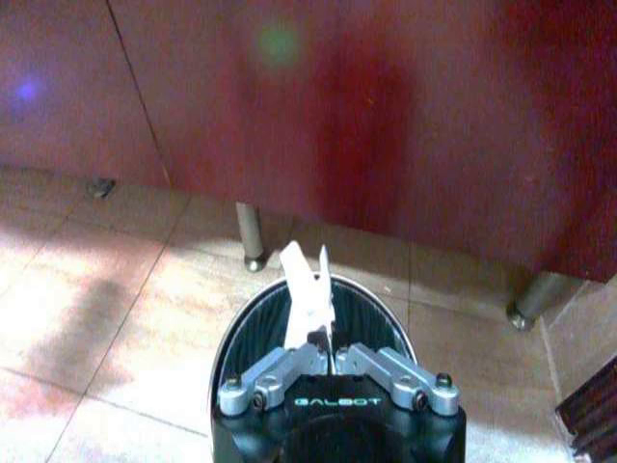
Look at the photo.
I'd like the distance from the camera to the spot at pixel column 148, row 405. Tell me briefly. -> Roughly 0.612 m.
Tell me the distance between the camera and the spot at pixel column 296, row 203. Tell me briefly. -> Looks like 0.557 m.
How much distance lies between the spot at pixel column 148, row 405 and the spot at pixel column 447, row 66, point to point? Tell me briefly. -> About 0.673 m apart.
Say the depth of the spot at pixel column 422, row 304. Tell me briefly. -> That's 0.709 m.
